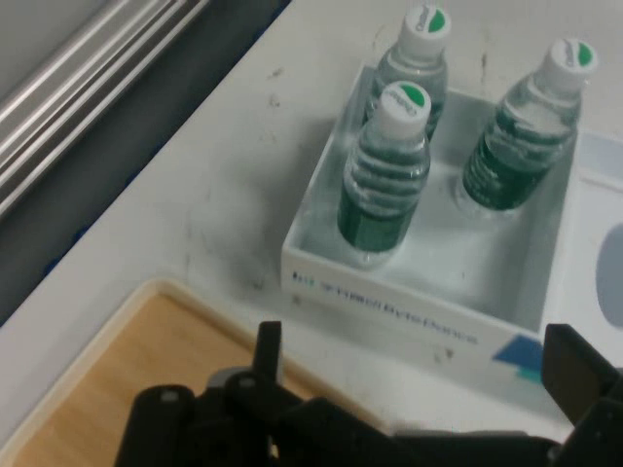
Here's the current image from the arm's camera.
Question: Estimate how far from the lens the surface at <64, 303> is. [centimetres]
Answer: 48.6 centimetres.

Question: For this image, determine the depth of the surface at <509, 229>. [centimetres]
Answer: 52.9 centimetres.

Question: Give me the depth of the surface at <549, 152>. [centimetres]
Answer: 43.5 centimetres.

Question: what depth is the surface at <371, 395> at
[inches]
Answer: 18.1 inches.

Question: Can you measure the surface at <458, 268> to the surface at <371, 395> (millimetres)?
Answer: 135 millimetres.

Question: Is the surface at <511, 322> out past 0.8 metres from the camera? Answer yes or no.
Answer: No.

